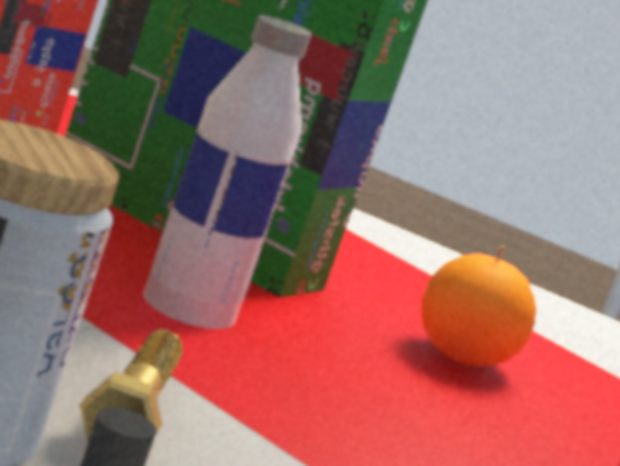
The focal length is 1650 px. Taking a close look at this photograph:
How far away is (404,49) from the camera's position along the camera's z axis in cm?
99.9

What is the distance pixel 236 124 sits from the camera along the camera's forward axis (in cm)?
88.2

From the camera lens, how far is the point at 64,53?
0.777 metres

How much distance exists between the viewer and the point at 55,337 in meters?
0.657

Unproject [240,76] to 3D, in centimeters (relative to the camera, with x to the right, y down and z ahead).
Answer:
(-3.7, -8.4, 88.8)

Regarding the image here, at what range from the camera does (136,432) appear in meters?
0.688

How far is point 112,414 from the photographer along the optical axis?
2.287 feet

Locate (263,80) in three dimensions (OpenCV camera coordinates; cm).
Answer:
(-2.5, -8.2, 88.3)

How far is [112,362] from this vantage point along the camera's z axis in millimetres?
824

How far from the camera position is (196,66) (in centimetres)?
102.9

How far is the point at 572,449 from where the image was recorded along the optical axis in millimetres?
925
